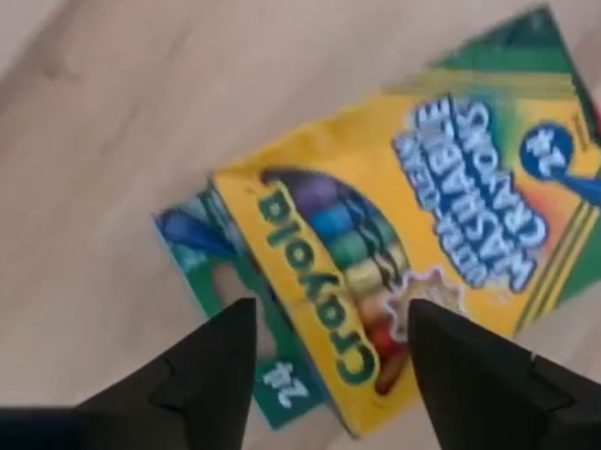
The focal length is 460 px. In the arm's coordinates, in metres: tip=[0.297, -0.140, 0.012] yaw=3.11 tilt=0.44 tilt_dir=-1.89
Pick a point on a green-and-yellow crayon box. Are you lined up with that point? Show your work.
Green-and-yellow crayon box: pixel (453, 196)
Spot straight below the gripper: (335, 322)
Offset right in the image ≈ 0.029 m
Offset up in the image ≈ 0.030 m
Image right, in the arm's axes = (cos(yaw), sin(yaw)) = (cos(3.11), sin(3.11)) = (-1.000, 0.032)
Image up, in the arm's axes = (-sin(yaw), cos(yaw)) = (-0.032, -1.000)
Move = offset right × image right + offset up × image up = 0.029 × (-1.000, 0.032) + 0.030 × (-0.032, -1.000) = (-0.030, -0.029) m
Goal = tip + move = (0.297, -0.140) + (-0.030, -0.029) = (0.267, -0.169) m
Length of the move = √((-0.030)² + (-0.029)²) = 0.042 m
Lined up (within 0.02 m)? 0.042 ≥ 0.02, so no
